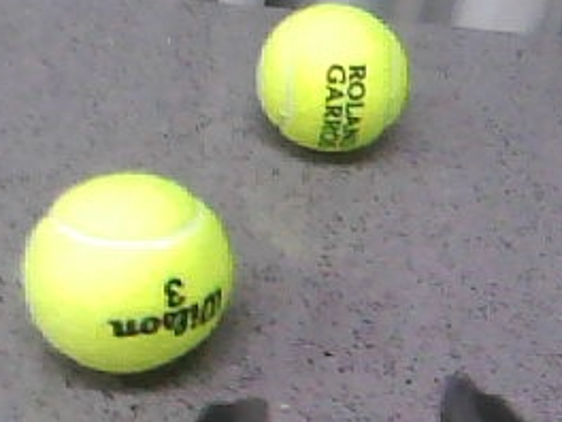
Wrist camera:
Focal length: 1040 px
Estimate the camera's range to the Wilson ball near <130, 273>. (Unit: mm) Leave out the unit.
=> 331
The spot at pixel <190, 141> vs the spot at pixel <111, 226>: how much deeper into the scene is the first (mm)? Leave out the unit.
=> 153
Need to know the nearer one: the spot at pixel <328, 118> or the spot at pixel <54, 376>.
=> spot at pixel <54, 376>
Looking at this photo, what's the depth of the spot at pixel <103, 356> (mm)? Leave out the unit.
=> 344
Please report the distance between the lens and the spot at pixel <352, 107>. (Unit: mm) Leave out the unit.
=> 454
How far is the Wilson ball near <130, 273> away from the spot at pixel <111, 226> (mm)? Leave out the unit.
=> 17
The spot at pixel <20, 244>: more than 310 mm from the lens or not?
=> Yes
